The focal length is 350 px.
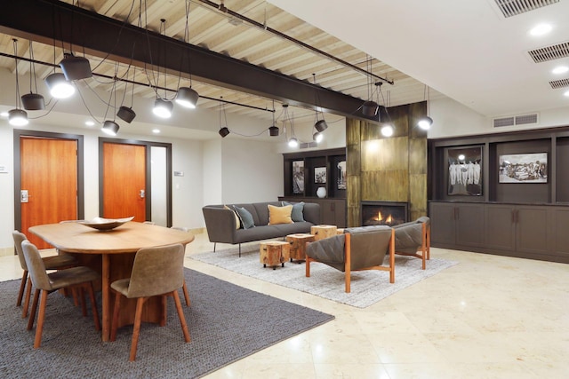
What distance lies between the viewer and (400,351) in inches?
105

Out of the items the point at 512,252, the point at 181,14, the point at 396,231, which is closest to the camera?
the point at 181,14

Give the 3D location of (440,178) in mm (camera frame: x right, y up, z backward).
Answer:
(3236, 221, -7277)

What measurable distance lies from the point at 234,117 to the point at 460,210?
5215 mm

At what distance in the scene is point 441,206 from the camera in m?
6.80

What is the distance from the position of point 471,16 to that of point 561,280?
150 inches

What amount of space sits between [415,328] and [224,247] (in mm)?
4541

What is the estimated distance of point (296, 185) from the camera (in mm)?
10031

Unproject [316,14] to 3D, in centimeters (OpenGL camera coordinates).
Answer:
(24, 133, -266)

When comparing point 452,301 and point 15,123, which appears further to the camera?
point 15,123

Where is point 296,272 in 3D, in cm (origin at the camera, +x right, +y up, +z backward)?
(17, -116, -493)

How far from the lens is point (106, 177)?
295 inches

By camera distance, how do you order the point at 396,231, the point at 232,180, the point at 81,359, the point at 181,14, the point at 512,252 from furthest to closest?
the point at 232,180 > the point at 512,252 > the point at 396,231 > the point at 181,14 > the point at 81,359

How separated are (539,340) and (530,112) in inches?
174

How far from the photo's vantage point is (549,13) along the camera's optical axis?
8.43 ft

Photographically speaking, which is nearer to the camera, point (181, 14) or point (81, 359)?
point (81, 359)

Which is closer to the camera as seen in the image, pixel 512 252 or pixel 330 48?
pixel 330 48

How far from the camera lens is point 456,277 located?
4699mm

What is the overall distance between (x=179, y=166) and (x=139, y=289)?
6492 mm

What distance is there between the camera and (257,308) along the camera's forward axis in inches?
138

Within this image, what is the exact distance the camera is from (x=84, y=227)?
13.0 ft

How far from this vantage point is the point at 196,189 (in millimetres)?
9062

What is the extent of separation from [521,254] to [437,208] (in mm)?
1549
